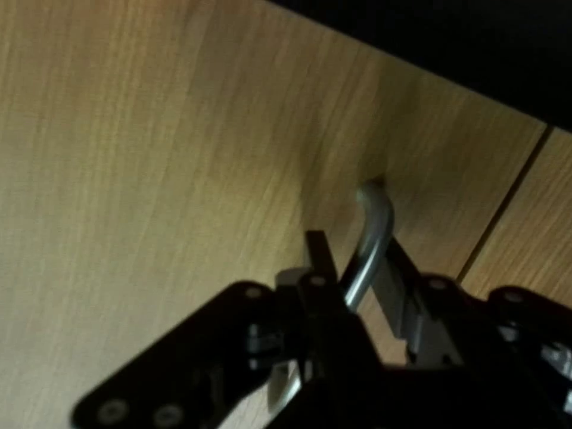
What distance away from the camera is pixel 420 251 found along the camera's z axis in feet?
0.596

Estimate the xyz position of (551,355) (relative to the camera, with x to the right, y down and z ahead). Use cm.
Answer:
(6.6, 3.5, 11.1)

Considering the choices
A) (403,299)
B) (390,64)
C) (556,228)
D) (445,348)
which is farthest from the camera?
(556,228)

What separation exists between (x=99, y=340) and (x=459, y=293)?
15.2 centimetres

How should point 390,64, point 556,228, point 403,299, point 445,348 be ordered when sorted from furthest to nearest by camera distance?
point 556,228, point 390,64, point 403,299, point 445,348

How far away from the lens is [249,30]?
0.151 meters

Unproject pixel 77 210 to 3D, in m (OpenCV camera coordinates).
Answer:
(-0.082, -0.002, 0.170)

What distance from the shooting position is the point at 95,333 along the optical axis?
0.190 m

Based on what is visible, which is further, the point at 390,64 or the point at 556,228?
the point at 556,228

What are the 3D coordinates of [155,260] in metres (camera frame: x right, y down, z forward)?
(-0.054, 0.019, 0.179)

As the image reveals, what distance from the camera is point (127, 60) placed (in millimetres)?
152

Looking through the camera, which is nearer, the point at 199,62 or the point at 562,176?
the point at 199,62

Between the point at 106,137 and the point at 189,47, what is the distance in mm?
45

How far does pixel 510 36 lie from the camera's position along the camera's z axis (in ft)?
0.560

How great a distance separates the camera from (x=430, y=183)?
6.81 inches

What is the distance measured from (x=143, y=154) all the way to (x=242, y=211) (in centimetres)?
4.4

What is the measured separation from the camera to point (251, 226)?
0.176 metres

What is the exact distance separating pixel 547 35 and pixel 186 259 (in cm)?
16.7

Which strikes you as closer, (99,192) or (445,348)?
(445,348)

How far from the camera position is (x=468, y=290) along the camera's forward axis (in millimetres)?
188

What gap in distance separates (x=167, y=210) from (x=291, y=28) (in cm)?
8.2

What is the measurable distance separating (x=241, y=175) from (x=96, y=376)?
11.8 cm

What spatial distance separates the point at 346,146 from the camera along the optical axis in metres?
0.167
